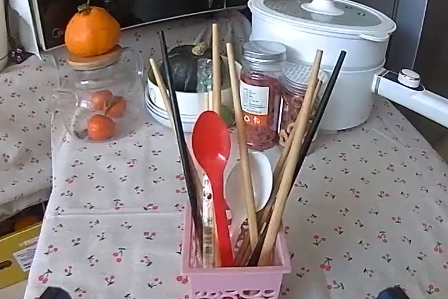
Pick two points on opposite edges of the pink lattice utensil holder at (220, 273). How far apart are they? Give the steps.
Real size ≈ 7.3 cm
Endpoints: (181, 272), (284, 275)
Apparent size = √((284 − 181)² + (275 − 272)²) = 103 px
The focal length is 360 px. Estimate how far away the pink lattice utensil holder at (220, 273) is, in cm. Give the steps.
Distance from the camera = focal length × real size ÷ apparent size = 360 × 7.3 ÷ 103 = 25.5 cm
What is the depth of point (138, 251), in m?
0.374
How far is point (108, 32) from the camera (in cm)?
44.2
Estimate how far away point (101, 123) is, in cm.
50.7
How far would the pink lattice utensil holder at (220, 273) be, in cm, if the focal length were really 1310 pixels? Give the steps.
Distance from the camera = focal length × real size ÷ apparent size = 1310 × 7.3 ÷ 103 = 92.8 cm
